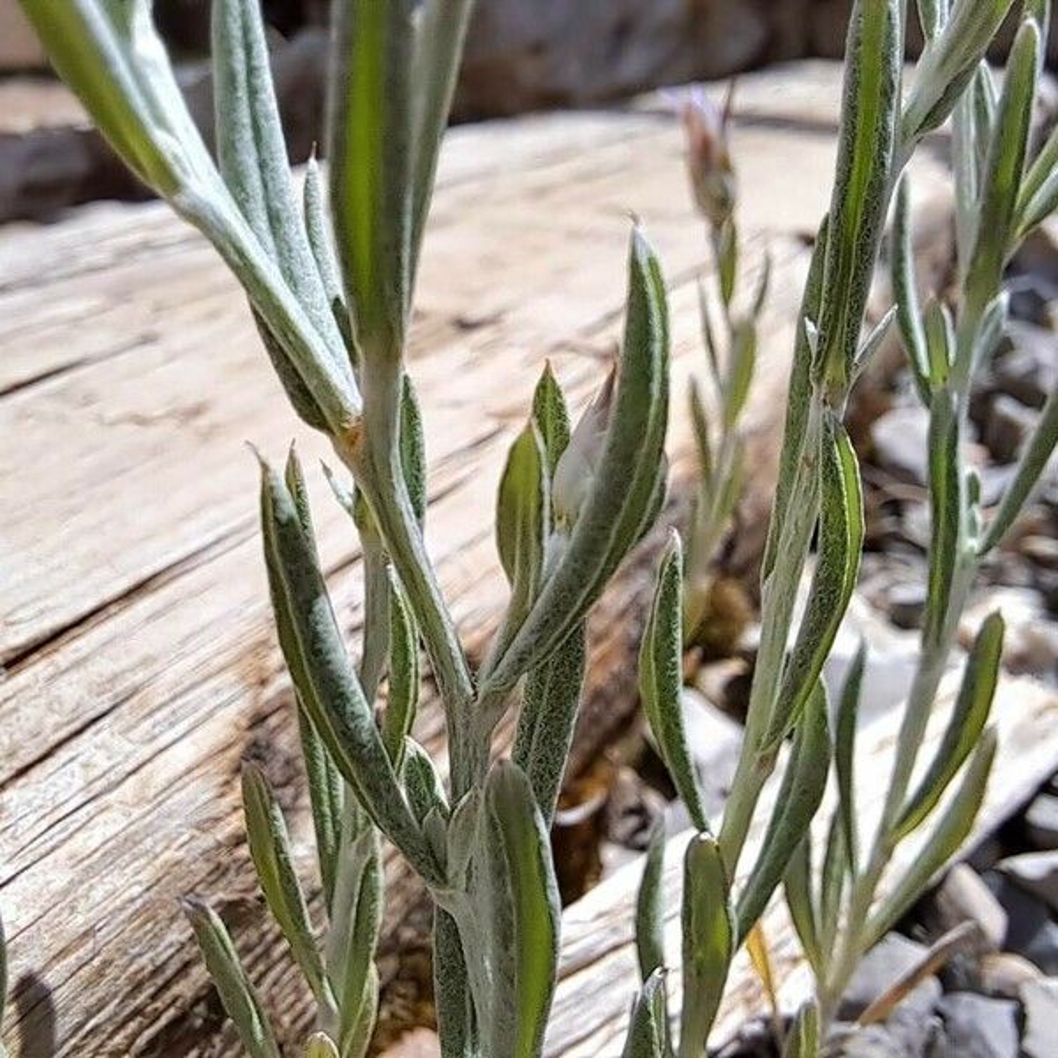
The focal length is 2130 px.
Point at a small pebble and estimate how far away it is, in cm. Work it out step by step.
Location: (970, 907)
Endpoints: (946, 877), (1002, 944)
Span in pixels = √((1002 − 946)² + (944 − 877)²) = 87 px
Physical span ≈ 1.1 cm
Distance = focal length × physical span ÷ span in pixels = 2130 × 1.1 ÷ 87 = 26.9 cm
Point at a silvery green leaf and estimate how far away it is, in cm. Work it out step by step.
Location: (609, 484)
Endpoints: (503, 692), (655, 258)
Span in pixels = √((655 − 503)² + (692 − 258)²) = 460 px
Physical span ≈ 2.9 cm
Distance = focal length × physical span ÷ span in pixels = 2130 × 2.9 ÷ 460 = 13.4 cm
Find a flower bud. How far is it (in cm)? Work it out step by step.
Location: (582, 457)
Endpoints: (559, 524), (612, 371)
Span in pixels = √((612 − 559)² + (524 − 371)²) = 162 px
Physical span ≈ 1.1 cm
Distance = focal length × physical span ÷ span in pixels = 2130 × 1.1 ÷ 162 = 14.5 cm
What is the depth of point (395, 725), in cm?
17.0
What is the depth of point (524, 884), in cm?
14.1
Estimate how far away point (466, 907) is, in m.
0.149
